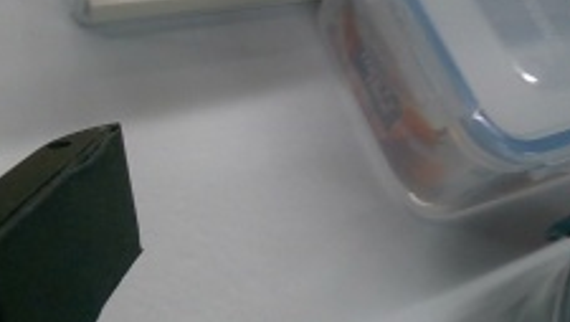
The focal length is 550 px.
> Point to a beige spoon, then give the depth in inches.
I can't see the beige spoon here.
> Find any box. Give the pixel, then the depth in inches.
[566, 29], 7 inches
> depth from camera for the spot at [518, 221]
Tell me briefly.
About 9 inches from the camera.
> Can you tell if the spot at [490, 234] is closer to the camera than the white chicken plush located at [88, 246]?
I'd need a view that shows the white chicken plush, and this one doesn't.
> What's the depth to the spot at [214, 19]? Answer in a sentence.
That's 9 inches.
